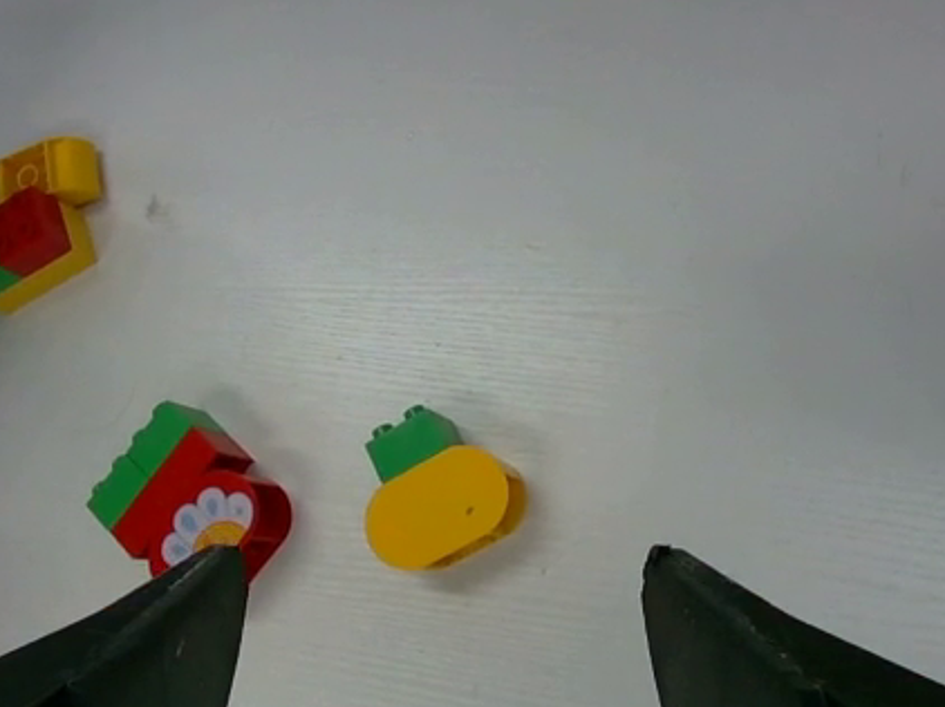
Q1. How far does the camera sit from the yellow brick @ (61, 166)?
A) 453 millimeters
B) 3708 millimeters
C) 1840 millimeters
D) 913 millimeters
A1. A

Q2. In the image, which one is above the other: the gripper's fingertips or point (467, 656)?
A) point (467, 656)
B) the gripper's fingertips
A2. B

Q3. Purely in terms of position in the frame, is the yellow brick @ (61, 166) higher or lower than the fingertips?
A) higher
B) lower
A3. A

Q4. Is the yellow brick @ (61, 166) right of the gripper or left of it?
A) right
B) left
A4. B

